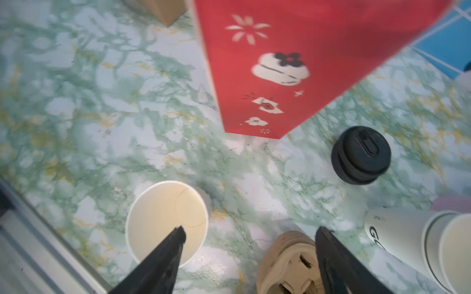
Query: Drawing a vertical divider line midway between the cup near (440, 253) and the lid near (367, 149), which side of it is the lid near (367, 149) on, left or right?
Result: left
Query: With pixel x growing to the right, is the x of the cup near (440, 253) minus the x of the lid near (367, 149) positive or negative?
Result: positive
